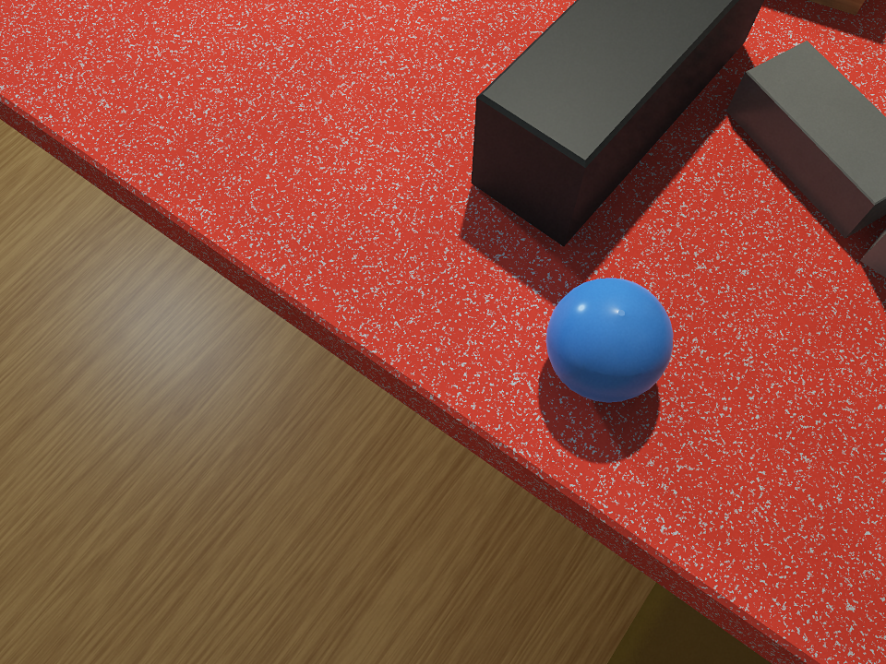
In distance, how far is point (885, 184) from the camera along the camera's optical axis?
0.30 meters

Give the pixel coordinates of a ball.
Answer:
(609,339)

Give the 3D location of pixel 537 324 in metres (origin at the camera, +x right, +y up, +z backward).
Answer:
(0.036, 0.003, -0.304)

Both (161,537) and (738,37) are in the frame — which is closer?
(738,37)

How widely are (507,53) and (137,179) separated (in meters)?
0.17

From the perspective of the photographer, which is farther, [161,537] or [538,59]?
[161,537]

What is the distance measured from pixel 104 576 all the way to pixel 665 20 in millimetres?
1132

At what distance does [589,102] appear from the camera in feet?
0.91

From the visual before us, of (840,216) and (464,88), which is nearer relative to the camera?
(840,216)

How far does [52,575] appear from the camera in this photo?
3.799ft

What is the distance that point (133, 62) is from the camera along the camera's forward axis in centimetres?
35.6

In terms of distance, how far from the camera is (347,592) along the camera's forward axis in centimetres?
115.0

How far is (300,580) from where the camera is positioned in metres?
1.16

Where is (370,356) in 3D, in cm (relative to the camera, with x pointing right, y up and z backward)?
(-2.7, -0.9, -30.0)

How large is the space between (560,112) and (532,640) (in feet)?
3.25

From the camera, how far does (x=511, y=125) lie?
280 mm

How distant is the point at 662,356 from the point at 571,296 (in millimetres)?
35

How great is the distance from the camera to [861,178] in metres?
0.30
